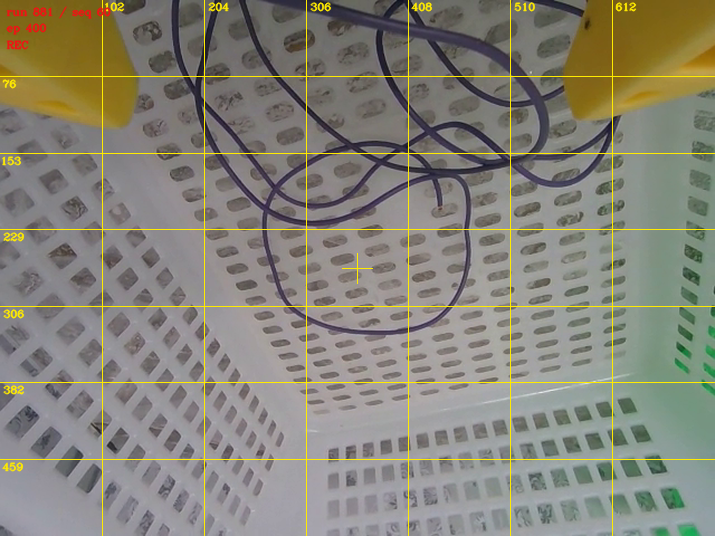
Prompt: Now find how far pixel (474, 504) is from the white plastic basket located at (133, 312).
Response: 0.194 m

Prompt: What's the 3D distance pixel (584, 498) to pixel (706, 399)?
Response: 0.075 m

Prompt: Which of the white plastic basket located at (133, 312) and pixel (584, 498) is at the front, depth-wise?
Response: The white plastic basket located at (133, 312)

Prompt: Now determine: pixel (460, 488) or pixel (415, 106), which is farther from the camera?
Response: Pixel (460, 488)

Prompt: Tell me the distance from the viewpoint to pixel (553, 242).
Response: 0.221 m

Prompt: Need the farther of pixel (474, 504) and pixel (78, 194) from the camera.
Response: Pixel (474, 504)

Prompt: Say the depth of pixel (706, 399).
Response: 0.205 m

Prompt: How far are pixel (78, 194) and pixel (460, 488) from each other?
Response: 0.228 m

